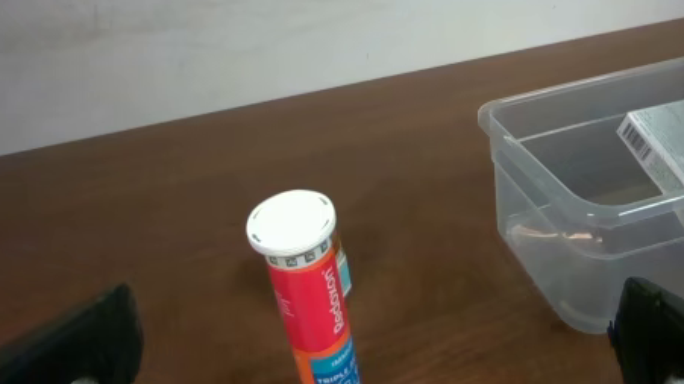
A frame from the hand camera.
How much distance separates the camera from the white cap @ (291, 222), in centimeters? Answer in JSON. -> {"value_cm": 18.5}
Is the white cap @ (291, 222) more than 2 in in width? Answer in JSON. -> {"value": false}
